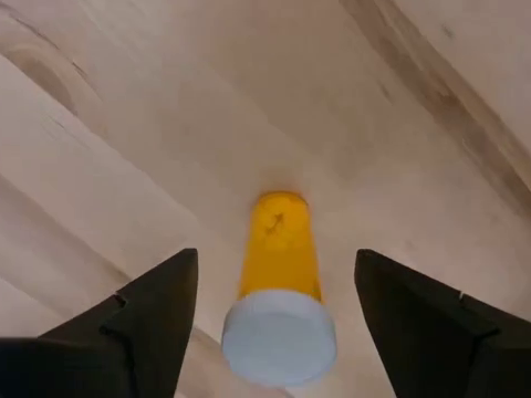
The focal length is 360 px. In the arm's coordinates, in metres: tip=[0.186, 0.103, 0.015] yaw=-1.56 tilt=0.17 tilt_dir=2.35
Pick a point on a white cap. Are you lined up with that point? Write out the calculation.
White cap: pixel (278, 330)
Going straight down, the gripper lands at: (282, 261)
Error right in the picture ~ 0.001 m
Error up in the picture ~ 0.012 m (measured parallel to the ground, though from here the point appears below the landing spot)
Picture right, in the arm's axes = (cos(yaw), sin(yaw)) = (cos(-1.56), sin(-1.56)) = (0.011, -1.000)
Picture up, in the arm's axes = (-sin(yaw), cos(yaw)) = (1.000, 0.011)
Move = error right * picture right + error up * picture up = 0.001 * (0.011, -1.000) + 0.012 * (1.000, 0.011) = (0.012, -0.001) m
Goal = tip + move = (0.186, 0.103) + (0.012, -0.001) = (0.198, 0.102) m
Length of the move = sqrt(0.012**2 + (-0.001)**2) = 0.012 m
Lined up (within 0.02 m)? 0.012 < 0.02, so yes
